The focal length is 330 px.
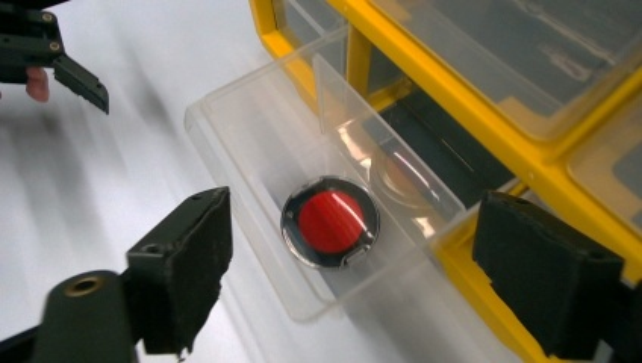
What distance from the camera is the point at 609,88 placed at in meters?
0.096

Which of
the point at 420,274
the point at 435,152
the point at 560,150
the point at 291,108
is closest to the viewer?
the point at 560,150

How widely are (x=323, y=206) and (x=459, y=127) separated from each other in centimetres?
11.3

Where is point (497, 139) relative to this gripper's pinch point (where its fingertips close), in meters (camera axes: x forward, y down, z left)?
(0.019, -0.023, -0.062)

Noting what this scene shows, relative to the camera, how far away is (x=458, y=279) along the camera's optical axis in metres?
0.203

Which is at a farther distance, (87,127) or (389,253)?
(87,127)

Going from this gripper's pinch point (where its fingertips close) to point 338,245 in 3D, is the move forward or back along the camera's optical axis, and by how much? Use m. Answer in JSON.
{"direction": "forward", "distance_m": 0.086}

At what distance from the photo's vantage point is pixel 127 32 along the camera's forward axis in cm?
35.2

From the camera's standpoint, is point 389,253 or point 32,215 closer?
point 389,253

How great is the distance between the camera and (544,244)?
0.071m

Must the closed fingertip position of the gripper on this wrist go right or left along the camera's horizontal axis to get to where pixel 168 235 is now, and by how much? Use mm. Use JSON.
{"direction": "left", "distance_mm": 41}

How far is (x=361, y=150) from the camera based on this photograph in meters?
0.253

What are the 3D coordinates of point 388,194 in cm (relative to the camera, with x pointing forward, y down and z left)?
(24.3, 1.0, -5.0)

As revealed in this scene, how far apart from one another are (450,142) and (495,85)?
0.392 feet

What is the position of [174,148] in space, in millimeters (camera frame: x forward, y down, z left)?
(277, -27, 123)

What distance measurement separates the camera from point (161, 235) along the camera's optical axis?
7.0 cm

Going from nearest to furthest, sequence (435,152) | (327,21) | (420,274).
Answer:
(327,21) < (420,274) < (435,152)

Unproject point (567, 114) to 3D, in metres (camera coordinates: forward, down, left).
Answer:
(0.109, -0.022, -0.082)

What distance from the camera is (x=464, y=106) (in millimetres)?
137

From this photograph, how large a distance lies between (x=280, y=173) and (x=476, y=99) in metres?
0.159

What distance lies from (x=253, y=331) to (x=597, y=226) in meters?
0.185

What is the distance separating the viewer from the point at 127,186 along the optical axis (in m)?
0.262

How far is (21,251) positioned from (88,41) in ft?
0.752

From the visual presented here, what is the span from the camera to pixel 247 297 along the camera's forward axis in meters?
0.217

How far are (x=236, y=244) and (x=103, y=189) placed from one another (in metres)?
0.123

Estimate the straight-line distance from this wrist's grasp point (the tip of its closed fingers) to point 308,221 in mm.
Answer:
97

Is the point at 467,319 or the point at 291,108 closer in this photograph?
the point at 467,319
